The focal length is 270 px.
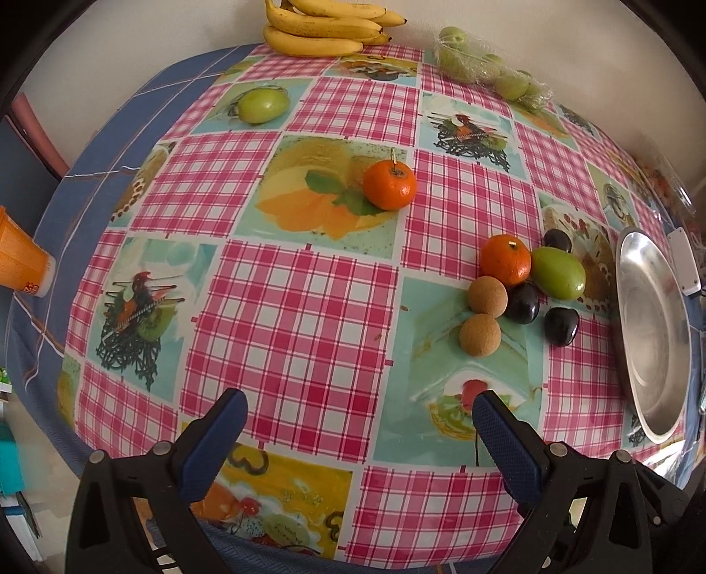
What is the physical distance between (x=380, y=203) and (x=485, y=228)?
8.5 centimetres

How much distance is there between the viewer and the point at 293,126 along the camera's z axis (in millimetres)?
207

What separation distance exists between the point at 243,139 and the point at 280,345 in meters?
0.198

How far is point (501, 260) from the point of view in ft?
0.485

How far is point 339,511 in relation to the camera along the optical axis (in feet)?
0.412

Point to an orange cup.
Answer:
(19, 260)

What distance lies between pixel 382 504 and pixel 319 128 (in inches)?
11.59

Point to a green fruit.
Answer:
[263,103]

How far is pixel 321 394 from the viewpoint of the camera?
0.146 m

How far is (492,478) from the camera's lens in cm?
13.3

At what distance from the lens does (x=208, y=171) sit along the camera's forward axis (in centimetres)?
19.0

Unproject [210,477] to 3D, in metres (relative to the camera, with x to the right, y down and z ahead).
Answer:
(-0.050, 0.056, 0.069)

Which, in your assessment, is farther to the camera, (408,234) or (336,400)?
(408,234)

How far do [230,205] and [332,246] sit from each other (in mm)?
90

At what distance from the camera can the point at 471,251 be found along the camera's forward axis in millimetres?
177

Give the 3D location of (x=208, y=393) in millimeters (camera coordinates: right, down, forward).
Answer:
(-91, 50, 141)

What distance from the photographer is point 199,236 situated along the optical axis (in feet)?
0.561

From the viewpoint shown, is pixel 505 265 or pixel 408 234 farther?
pixel 408 234

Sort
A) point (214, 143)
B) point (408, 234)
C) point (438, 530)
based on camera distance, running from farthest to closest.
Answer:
point (214, 143) > point (408, 234) > point (438, 530)
